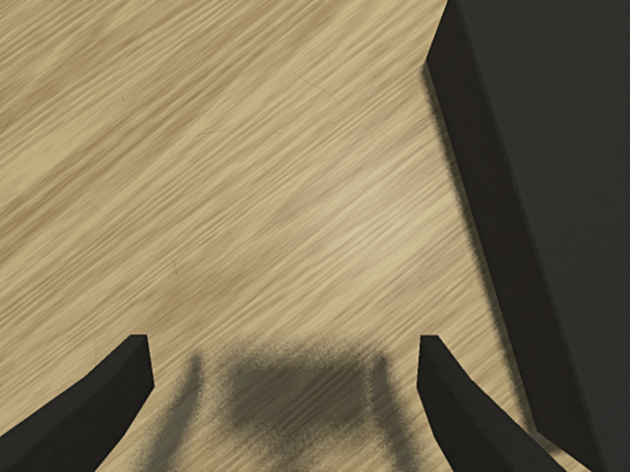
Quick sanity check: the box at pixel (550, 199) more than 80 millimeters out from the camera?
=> yep
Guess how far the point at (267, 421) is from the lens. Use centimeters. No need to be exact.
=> 16 centimeters
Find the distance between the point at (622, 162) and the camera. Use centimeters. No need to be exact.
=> 12 centimeters
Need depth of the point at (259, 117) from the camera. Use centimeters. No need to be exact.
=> 18 centimeters
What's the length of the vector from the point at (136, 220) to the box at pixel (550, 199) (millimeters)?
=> 162 millimeters
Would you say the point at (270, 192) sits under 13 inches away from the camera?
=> yep
